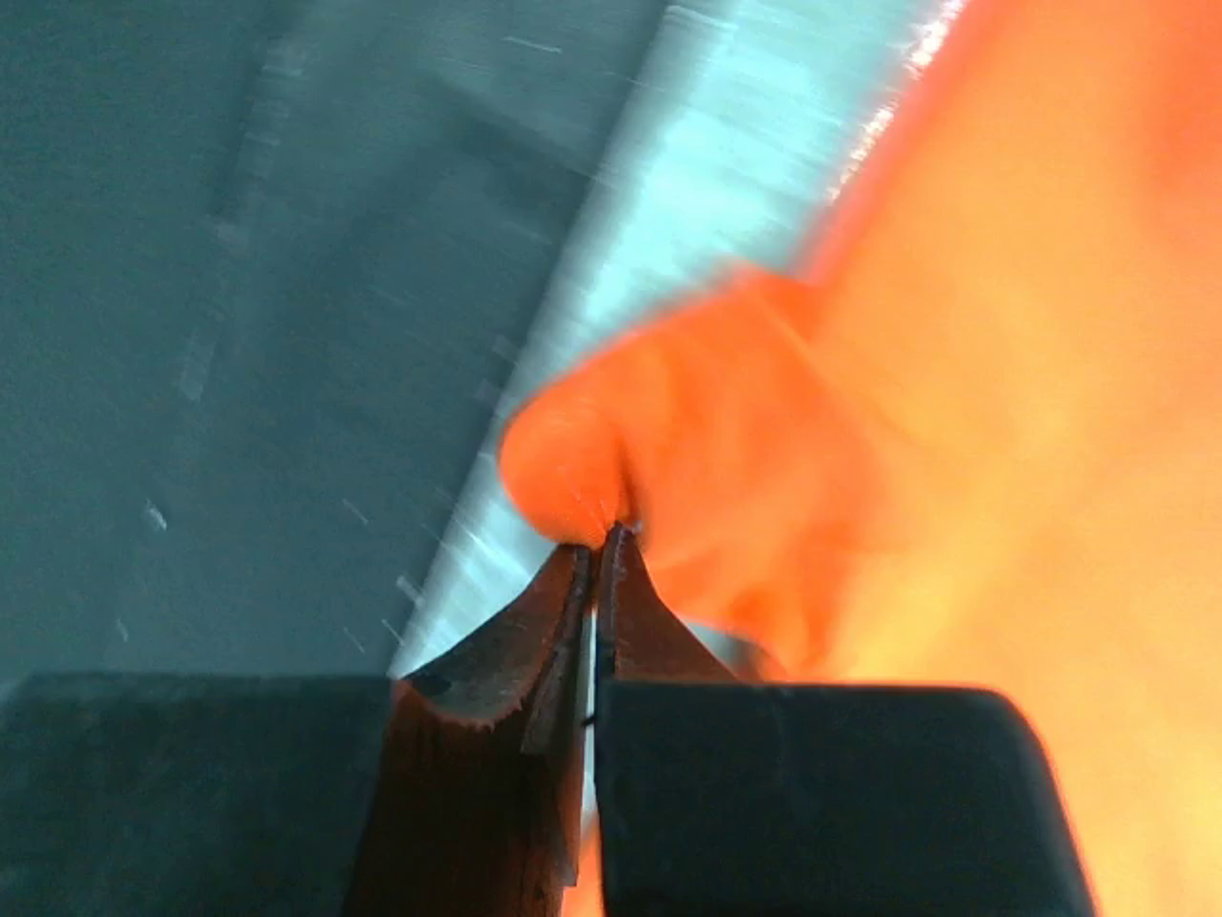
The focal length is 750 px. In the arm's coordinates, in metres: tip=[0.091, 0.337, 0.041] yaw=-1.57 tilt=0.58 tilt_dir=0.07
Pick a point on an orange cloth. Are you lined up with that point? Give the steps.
Orange cloth: pixel (930, 459)
Going straight down, the gripper lands at: (604, 521)
Gap right in the image: about 0.069 m
Gap up in the image: about 0.014 m
Image right, in the arm's axes = (cos(yaw), sin(yaw)) = (cos(-1.57), sin(-1.57)) = (0.001, -1.000)
Image up, in the arm's axes = (-sin(yaw), cos(yaw)) = (1.000, 0.001)
Move = gap right * image right + gap up * image up = 0.069 * (0.001, -1.000) + 0.014 * (1.000, 0.001) = (0.014, -0.069) m
Goal = tip + move = (0.091, 0.337) + (0.014, -0.069) = (0.105, 0.268) m
Distance to move = sqrt(0.014^2 + (-0.069)^2) = 0.070 m
Lined up (within 0.02 m)? 0.070 >= 0.02, so no
